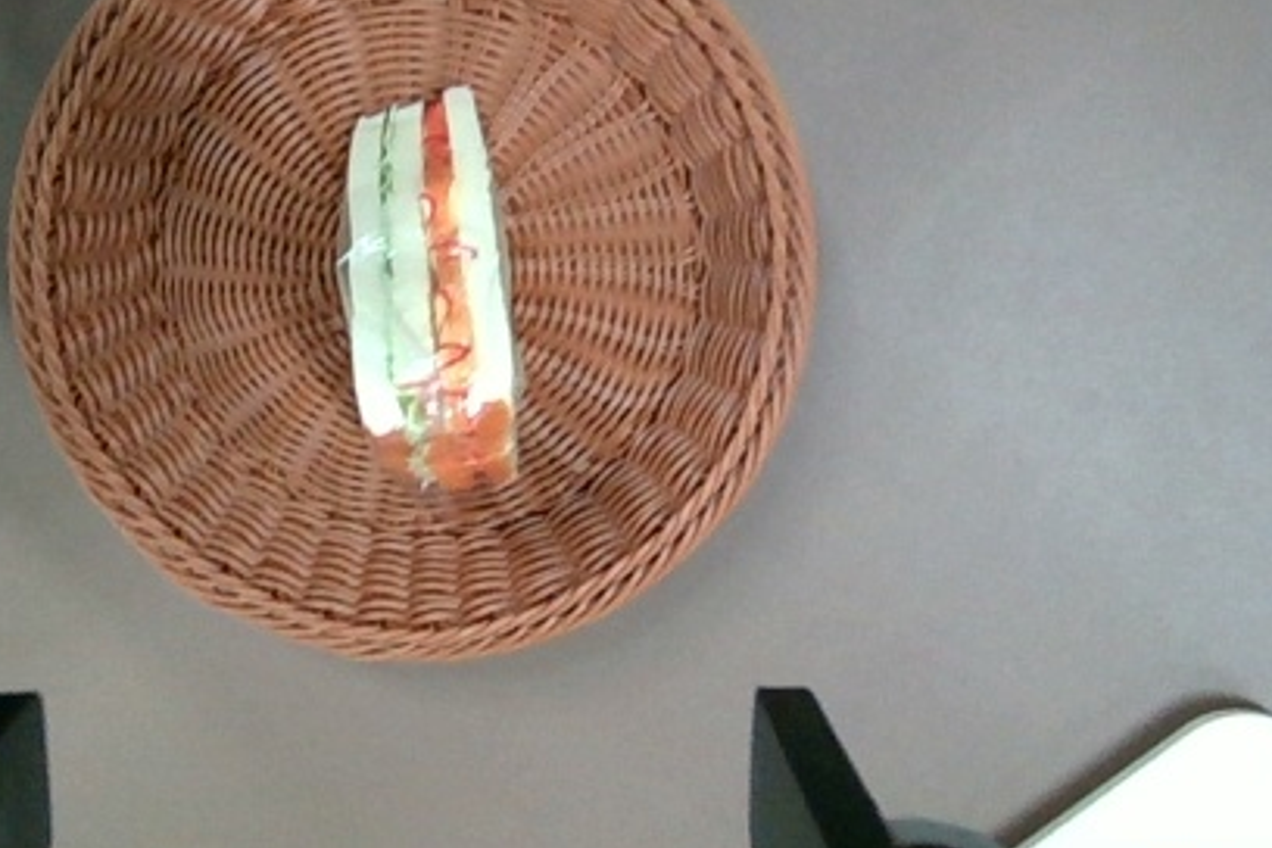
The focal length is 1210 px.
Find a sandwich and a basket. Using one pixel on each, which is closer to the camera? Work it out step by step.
Sandwich: pixel (431, 294), depth ≈ 38.5 cm
Basket: pixel (643, 163), depth ≈ 46.6 cm
Depths: 38.5 < 46.6
Closer to the camera: sandwich
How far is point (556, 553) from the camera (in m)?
0.465
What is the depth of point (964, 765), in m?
0.498
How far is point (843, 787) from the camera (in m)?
0.121
